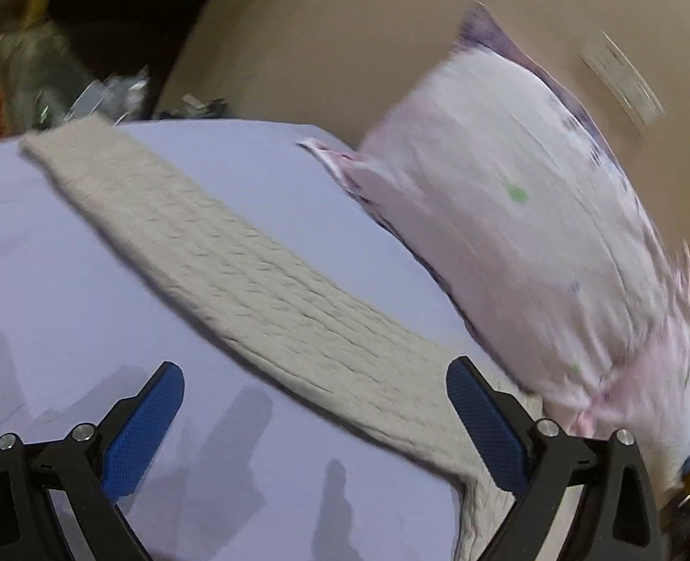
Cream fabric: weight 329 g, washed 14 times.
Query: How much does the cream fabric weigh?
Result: The cream fabric weighs 329 g.
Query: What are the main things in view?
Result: Pillows, a folded cream cloth, a bed, gripper fingers
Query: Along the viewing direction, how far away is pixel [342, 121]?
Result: 553mm
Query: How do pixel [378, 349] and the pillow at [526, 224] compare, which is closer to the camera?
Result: pixel [378, 349]
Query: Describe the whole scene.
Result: A long strip of cream textured fabric lies across a pale lavender surface that looks like a bed. Pale pink and white pillows rest on the right, with a plain beige wall behind. Two black gripper fingers with blue pads reach in from the bottom of the photo.
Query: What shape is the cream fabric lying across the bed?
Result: A long, narrow strip
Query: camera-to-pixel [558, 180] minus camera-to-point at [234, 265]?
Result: 108mm
